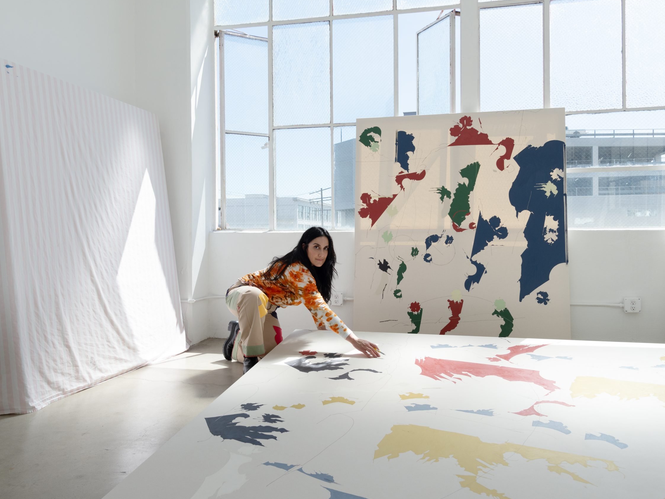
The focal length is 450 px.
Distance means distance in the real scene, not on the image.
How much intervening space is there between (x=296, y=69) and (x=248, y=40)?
52 centimetres

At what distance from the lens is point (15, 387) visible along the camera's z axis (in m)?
2.35

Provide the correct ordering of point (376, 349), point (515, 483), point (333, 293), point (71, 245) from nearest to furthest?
point (515, 483) → point (376, 349) → point (71, 245) → point (333, 293)

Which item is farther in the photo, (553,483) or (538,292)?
(538,292)

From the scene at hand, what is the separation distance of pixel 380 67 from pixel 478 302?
6.75 feet

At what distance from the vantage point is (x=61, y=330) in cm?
261

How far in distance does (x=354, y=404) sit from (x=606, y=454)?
793 mm

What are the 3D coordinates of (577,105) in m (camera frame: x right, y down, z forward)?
(1.84, -1.09, 3.31)

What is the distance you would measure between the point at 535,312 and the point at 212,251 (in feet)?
8.64

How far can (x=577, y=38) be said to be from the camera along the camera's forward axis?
10.8ft

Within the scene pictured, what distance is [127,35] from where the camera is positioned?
12.1 feet

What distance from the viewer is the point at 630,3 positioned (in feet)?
10.6

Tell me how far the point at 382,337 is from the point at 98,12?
10.5ft

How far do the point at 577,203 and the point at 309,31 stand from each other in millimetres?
2588

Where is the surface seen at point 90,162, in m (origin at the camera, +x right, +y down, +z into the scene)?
(-1.57, -0.57, 2.95)

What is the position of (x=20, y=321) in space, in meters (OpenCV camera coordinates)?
(-1.61, 0.38, 2.37)

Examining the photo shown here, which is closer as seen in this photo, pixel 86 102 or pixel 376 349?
pixel 376 349

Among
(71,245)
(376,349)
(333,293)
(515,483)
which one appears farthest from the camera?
(333,293)

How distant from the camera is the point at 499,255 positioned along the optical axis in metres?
3.08

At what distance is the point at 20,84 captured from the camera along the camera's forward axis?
2.52 metres

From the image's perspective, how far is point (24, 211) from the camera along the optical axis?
8.12 feet

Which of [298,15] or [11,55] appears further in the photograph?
[298,15]

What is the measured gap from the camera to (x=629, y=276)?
3.14 m
